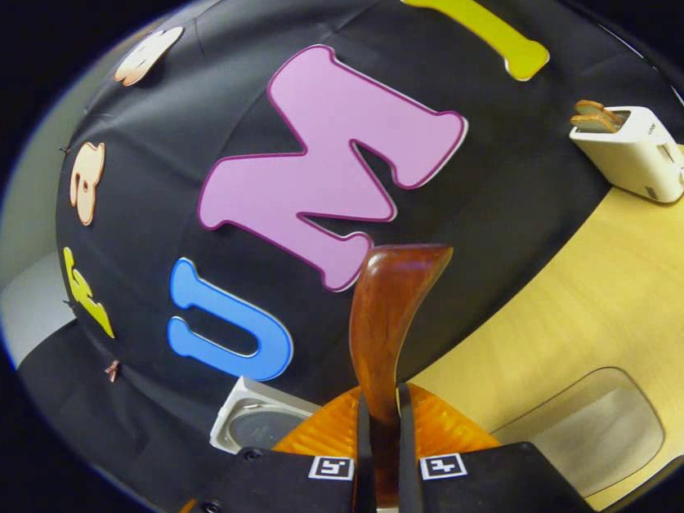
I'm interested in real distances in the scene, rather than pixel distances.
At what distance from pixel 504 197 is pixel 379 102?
26.1 cm

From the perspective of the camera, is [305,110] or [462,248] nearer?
[305,110]

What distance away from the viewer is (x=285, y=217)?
0.38 m

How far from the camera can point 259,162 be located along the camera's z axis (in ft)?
1.14

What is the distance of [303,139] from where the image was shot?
330mm

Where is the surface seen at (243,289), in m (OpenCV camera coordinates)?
(-0.177, 0.064, 0.440)

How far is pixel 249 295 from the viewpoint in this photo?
0.44 meters

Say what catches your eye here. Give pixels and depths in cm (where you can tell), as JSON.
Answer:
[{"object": "toaster", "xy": [632, 153]}, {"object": "spoon handle", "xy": [386, 323], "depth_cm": 8.5}, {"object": "cooker lid", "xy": [257, 420], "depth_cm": 33.9}, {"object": "clear tray", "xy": [590, 430]}]

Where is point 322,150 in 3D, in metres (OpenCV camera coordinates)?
(-0.031, -0.167, 0.335)

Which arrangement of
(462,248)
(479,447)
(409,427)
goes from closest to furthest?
(479,447) → (409,427) → (462,248)

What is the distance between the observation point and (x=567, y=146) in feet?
0.97

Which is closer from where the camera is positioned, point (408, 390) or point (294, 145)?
point (408, 390)

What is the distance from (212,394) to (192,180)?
0.54 meters

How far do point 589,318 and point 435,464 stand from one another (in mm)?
421

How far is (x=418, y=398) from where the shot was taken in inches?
4.14

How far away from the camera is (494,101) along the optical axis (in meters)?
0.28

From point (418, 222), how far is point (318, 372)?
1.385 ft

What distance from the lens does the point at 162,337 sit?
469 millimetres
